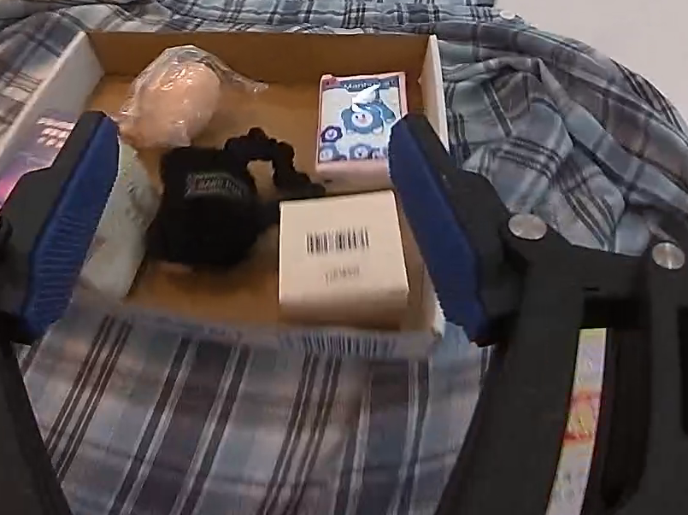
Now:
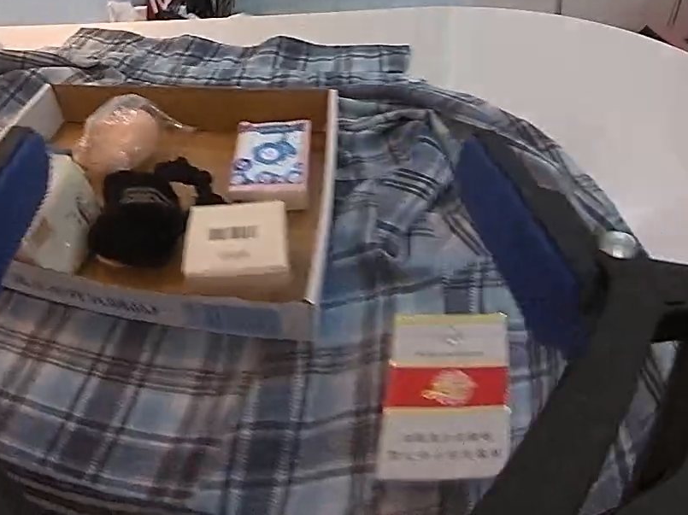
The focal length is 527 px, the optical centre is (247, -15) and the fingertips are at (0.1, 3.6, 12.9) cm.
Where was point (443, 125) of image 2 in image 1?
[554, 80]
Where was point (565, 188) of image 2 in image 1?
out of view
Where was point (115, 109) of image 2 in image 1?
[170, 68]
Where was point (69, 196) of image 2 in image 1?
[120, 188]
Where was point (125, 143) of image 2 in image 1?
[182, 109]
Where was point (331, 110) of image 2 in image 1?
[432, 63]
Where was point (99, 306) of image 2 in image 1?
[167, 326]
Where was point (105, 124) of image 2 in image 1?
[159, 88]
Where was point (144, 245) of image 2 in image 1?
[217, 251]
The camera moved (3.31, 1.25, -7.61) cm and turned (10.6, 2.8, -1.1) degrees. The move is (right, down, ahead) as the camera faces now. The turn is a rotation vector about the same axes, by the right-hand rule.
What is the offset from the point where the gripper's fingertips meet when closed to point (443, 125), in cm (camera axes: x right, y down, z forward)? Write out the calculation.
Same point in image 1: (554, 80)
Lens distortion: too large to triangulate
Estimated depth ≈ 35.0 cm
Right of the camera ≈ 14.0 cm
Down from the camera ≈ 10.1 cm
From the fingertips = (right, down, depth) - fingertips = (14.0, 10.1, 35.0) - (0.1, 3.6, 12.9) = (13.9, 6.5, 22.1) cm
If I closed now, would that point be between the fingertips? no
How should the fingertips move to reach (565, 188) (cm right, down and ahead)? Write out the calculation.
Same point in image 1: out of view, so can't triangulate
Estimated depth ≈ 25.5 cm
Right of the camera ≈ 19.0 cm
Down from the camera ≈ 12.1 cm
From the fingertips = (right, down, depth) - fingertips = (19.0, 12.1, 25.5) - (0.1, 3.6, 12.9) = (18.9, 8.5, 12.6) cm
If I closed now, would that point be between the fingertips? no
